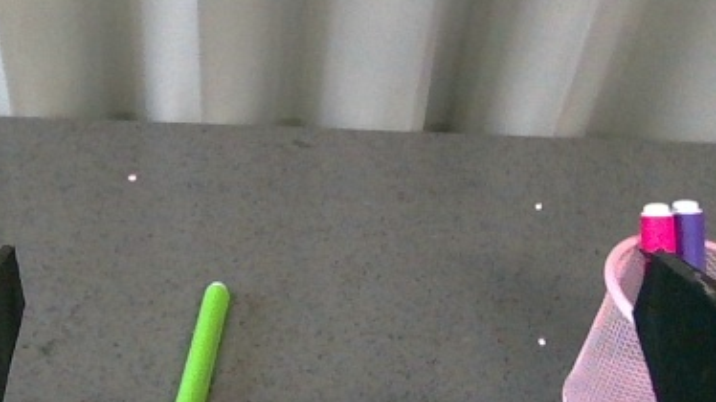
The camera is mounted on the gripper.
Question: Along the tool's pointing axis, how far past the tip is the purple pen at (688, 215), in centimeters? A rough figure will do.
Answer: ~21 centimeters

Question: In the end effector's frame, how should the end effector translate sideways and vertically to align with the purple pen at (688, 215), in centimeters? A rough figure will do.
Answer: 20 centimeters right and 15 centimeters down

